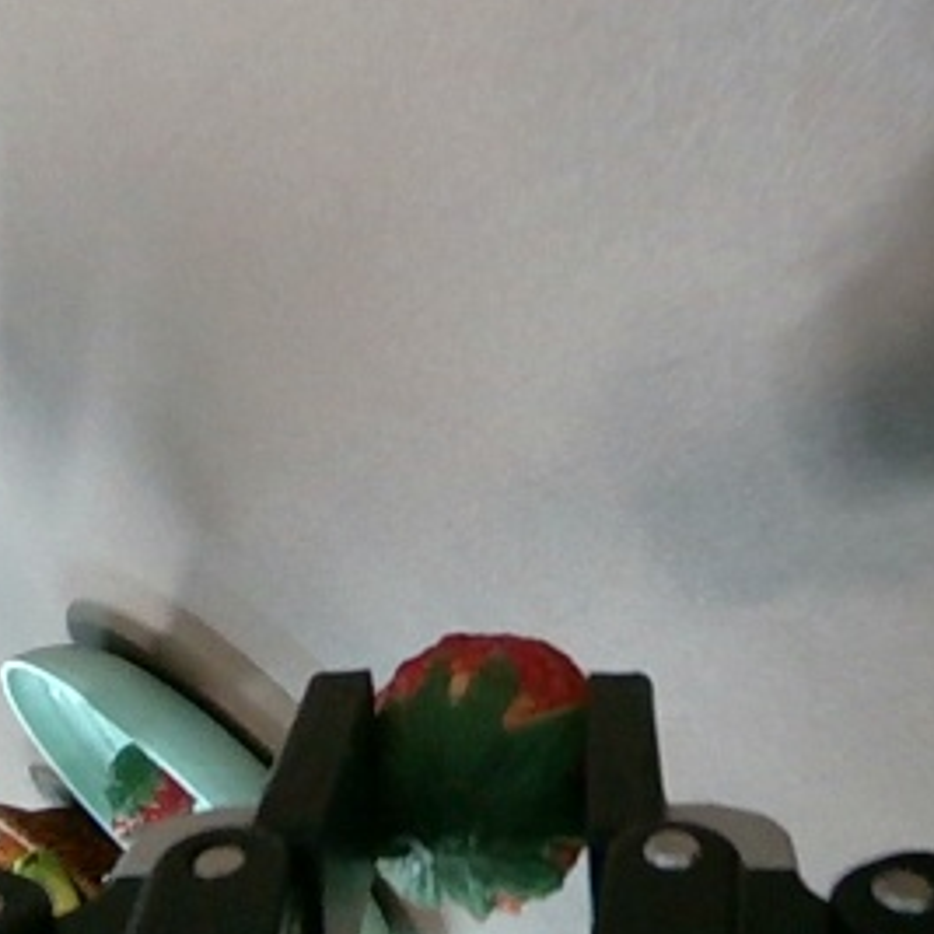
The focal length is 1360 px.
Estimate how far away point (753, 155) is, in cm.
16.2
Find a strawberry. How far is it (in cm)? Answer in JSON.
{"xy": [480, 718], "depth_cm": 15.2}
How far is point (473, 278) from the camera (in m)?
0.21
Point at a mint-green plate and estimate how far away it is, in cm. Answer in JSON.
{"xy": [85, 701], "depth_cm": 44.5}
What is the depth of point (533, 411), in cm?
22.5
